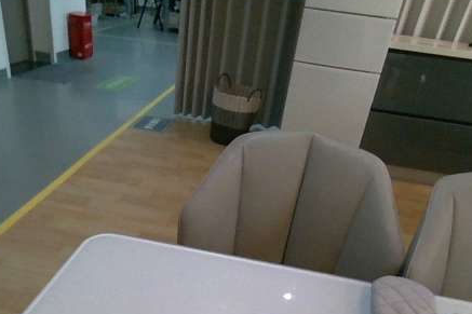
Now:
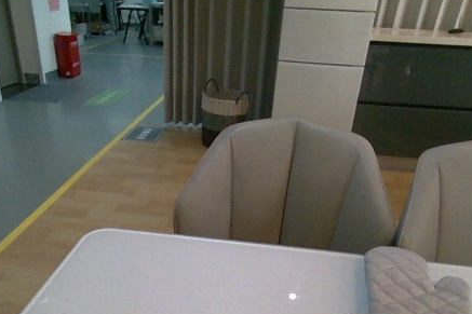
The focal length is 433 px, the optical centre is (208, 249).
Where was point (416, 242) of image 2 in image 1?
[424, 270]
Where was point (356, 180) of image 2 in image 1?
[368, 202]
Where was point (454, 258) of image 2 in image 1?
[460, 288]
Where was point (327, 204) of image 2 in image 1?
[336, 223]
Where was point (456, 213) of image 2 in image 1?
[467, 243]
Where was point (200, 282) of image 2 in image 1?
[201, 300]
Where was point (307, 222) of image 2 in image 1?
[314, 240]
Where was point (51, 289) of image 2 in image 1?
[48, 298]
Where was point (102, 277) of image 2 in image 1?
[101, 288]
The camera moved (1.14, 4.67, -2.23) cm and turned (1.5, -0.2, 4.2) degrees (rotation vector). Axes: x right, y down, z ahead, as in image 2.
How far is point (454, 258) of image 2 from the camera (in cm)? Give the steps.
In image 1: (460, 288)
Lens distortion: small
With the camera's turn undone = (460, 288) rotated by (-1.5, 0.2, -4.2) degrees = (465, 281)
Shift in y = 281 - 258 = 23 px
Pixels from centre = 281 - 249 = 32 px
Depth = (focal length * move down - pixels from centre * move ahead) / shift = (433 * 4.67 - 32 * (-2.23)) / 23 = (2022.11 - (-71.36)) / 23 = 2093.47 / 23 = 91.0 cm
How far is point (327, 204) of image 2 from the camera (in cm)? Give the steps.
In image 1: (336, 223)
Lens distortion: small
With the camera's turn undone = (336, 223) rotated by (-1.5, 0.2, -4.2) degrees = (336, 225)
Shift in y = 225 - 204 = 21 px
Pixels from centre = 225 - 249 = -24 px
Depth = (focal length * move down - pixels from centre * move ahead) / shift = (433 * 4.67 - (-24) * (-2.23)) / 21 = (2022.11 - 53.52) / 21 = 1968.59 / 21 = 93.7 cm
